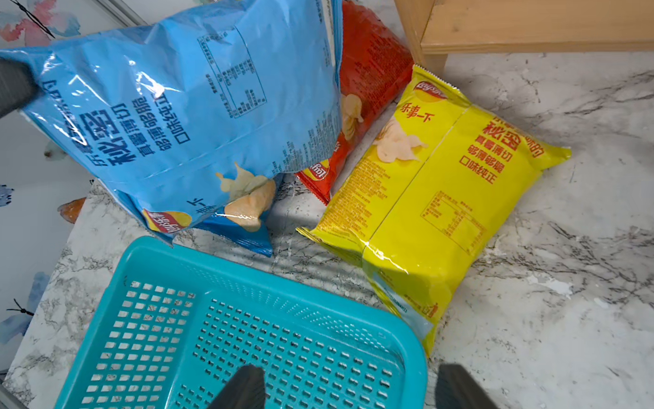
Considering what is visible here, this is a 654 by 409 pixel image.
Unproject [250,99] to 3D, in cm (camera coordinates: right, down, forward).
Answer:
(-4.5, -5.8, 19.2)

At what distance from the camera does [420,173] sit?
0.277 m

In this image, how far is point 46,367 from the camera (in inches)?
21.46

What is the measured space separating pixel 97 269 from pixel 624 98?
76.4cm

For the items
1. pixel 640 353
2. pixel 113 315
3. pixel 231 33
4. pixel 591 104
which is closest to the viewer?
pixel 231 33

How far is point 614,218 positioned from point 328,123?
0.252m

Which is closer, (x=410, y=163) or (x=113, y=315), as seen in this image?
(x=410, y=163)

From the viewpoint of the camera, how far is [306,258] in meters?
0.384

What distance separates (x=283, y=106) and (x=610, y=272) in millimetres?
283

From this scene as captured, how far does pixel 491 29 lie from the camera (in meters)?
0.285

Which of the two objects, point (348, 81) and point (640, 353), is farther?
point (348, 81)

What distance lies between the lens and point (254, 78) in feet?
0.614

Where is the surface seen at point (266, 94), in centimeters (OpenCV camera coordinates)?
(-3.6, -6.2, 19.4)

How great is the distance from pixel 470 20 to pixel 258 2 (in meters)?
0.222

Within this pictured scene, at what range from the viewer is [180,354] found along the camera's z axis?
40.5 centimetres

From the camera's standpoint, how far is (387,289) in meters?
0.278

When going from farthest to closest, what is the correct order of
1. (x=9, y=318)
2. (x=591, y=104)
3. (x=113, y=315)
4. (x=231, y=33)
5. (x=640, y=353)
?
(x=9, y=318), (x=113, y=315), (x=591, y=104), (x=640, y=353), (x=231, y=33)

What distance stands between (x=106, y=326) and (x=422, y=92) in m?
0.392

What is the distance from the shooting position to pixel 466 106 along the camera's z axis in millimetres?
290

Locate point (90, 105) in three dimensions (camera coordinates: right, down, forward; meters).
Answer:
(-0.122, -0.048, 0.171)

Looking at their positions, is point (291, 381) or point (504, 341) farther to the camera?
point (291, 381)

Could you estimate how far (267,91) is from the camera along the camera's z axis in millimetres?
194

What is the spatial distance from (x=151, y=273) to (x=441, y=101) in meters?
0.359
